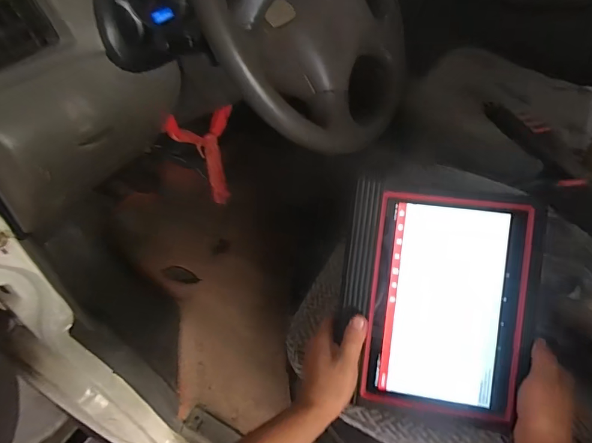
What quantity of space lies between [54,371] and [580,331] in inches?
33.18

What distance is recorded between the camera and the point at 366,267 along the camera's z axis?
477 mm

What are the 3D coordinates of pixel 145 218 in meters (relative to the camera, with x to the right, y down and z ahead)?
(-0.368, -0.007, 0.992)

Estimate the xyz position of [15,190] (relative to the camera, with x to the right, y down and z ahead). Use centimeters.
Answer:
(-35.7, -4.0, 51.5)

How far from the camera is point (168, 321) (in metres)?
1.00

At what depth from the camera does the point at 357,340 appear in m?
0.46

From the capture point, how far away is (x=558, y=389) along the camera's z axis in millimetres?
407

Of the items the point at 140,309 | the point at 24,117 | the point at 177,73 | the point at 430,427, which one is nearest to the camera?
the point at 24,117

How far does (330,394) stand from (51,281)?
491 millimetres

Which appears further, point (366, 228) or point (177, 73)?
point (177, 73)

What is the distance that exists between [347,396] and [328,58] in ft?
1.28

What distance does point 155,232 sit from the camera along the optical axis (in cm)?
101.8

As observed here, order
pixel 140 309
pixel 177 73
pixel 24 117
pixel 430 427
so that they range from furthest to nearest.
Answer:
pixel 140 309 → pixel 177 73 → pixel 430 427 → pixel 24 117

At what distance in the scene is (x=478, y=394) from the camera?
0.47m

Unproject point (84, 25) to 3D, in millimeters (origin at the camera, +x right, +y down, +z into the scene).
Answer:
(-238, -221, 455)

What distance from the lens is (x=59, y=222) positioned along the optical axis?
0.64 meters

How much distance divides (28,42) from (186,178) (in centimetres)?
64.5

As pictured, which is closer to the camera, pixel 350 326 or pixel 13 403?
pixel 350 326

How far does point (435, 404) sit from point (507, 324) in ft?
0.41

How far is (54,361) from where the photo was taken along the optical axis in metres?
0.72

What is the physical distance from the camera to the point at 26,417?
1.12m

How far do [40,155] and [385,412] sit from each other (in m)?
0.51

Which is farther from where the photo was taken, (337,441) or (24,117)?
(337,441)
